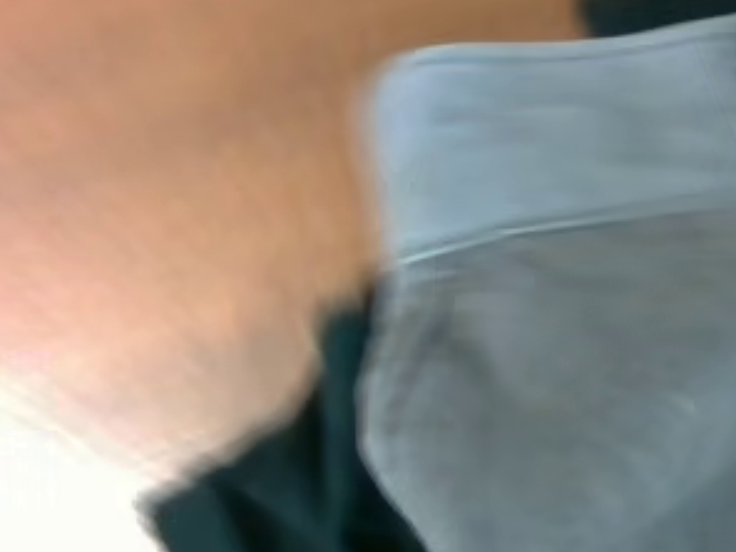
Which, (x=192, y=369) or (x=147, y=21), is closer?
(x=192, y=369)

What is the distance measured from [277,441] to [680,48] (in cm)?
18.2

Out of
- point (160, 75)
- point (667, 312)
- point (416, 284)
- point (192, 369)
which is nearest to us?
point (667, 312)

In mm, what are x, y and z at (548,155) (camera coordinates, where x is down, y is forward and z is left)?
(-40, 261, -59)

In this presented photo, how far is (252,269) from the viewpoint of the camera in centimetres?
28.6

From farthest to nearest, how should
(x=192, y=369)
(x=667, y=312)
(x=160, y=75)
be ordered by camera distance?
(x=160, y=75)
(x=192, y=369)
(x=667, y=312)

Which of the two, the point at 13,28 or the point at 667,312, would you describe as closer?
the point at 667,312

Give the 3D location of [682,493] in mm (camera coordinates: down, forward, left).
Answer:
(60, 207, -86)

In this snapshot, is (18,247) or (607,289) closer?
(607,289)

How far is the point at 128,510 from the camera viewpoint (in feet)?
0.92

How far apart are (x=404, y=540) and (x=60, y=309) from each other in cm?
14.9

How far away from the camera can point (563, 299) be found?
0.24m

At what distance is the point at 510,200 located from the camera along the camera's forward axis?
0.852 feet

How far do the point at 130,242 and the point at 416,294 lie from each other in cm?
10.8

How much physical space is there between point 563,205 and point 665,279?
0.135 feet

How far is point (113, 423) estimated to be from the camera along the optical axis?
28.8 centimetres

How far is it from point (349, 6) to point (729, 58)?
0.13 metres

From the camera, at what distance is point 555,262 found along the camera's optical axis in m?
0.25

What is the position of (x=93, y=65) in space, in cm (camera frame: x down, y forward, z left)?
(-7.6, 32.3, 9.7)

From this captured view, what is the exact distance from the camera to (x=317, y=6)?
0.30 m

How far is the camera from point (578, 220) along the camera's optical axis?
0.25 metres

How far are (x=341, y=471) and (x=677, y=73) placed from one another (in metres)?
0.17

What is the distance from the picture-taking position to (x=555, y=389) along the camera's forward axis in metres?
0.22
